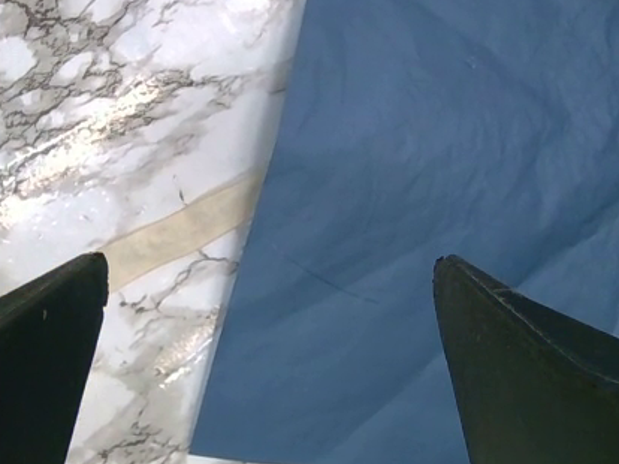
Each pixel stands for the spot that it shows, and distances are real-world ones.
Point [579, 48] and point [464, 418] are 316 mm apart.
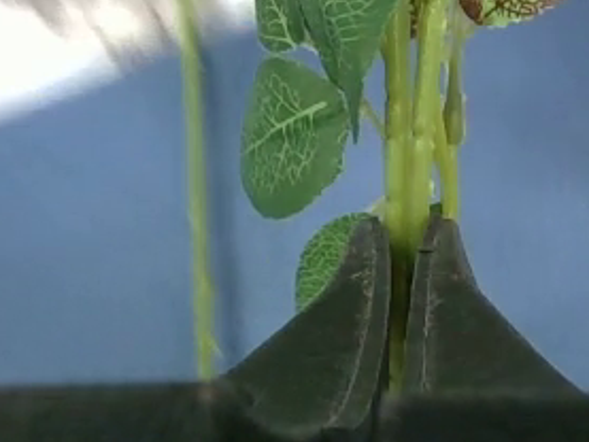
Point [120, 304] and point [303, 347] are 230 mm apart.
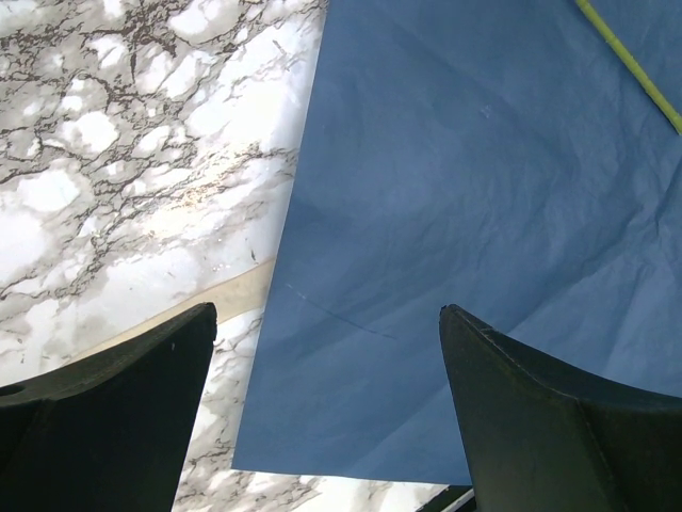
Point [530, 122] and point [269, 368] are 232 mm apart.
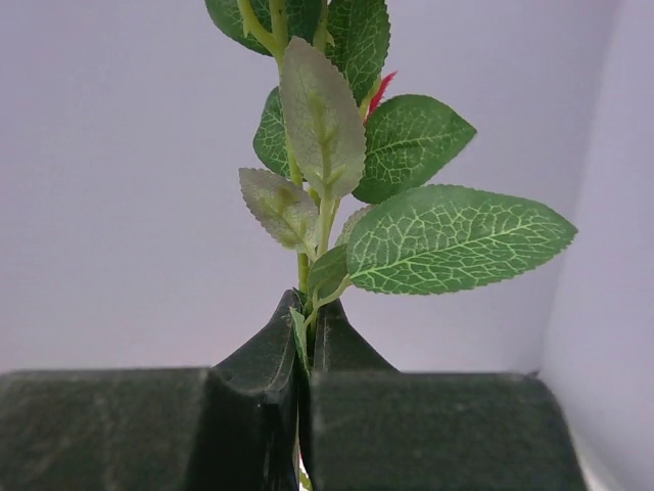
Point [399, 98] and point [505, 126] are 441 mm apart.
